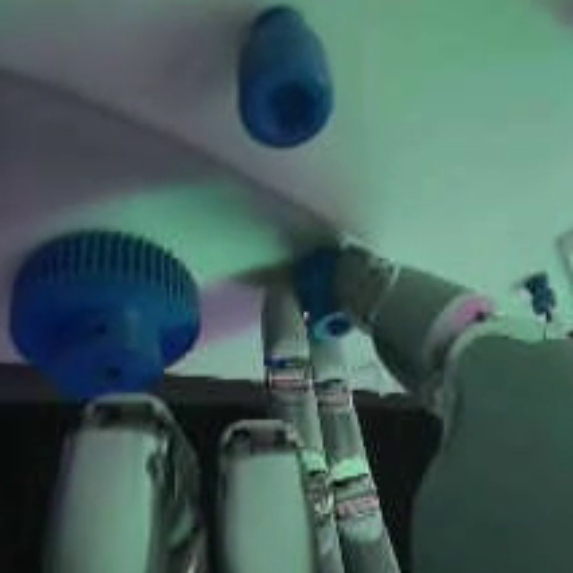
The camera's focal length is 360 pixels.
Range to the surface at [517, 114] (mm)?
76
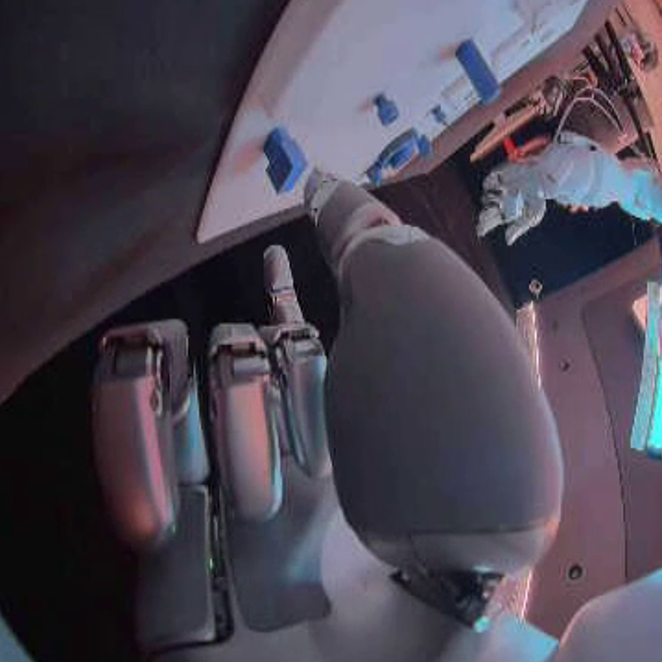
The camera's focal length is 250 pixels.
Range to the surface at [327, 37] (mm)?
67
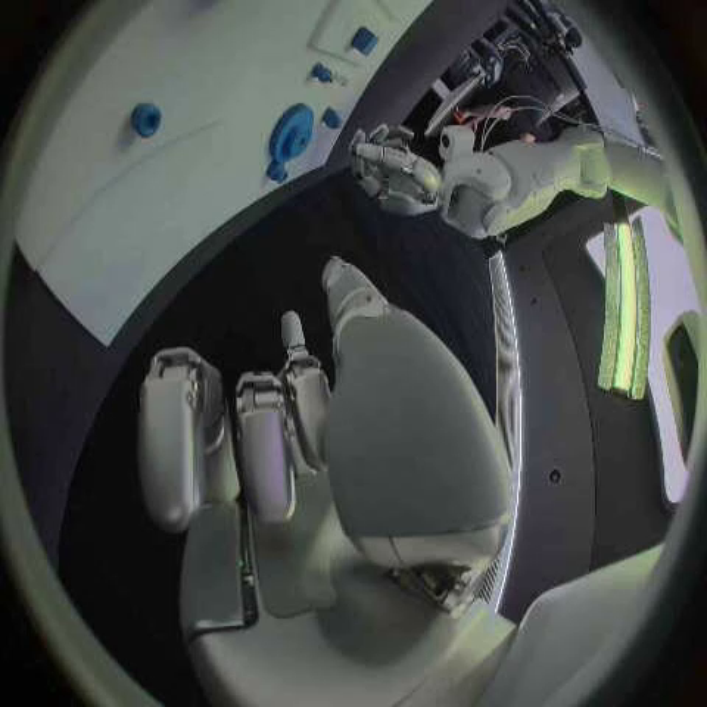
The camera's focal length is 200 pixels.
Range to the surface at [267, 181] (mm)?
213
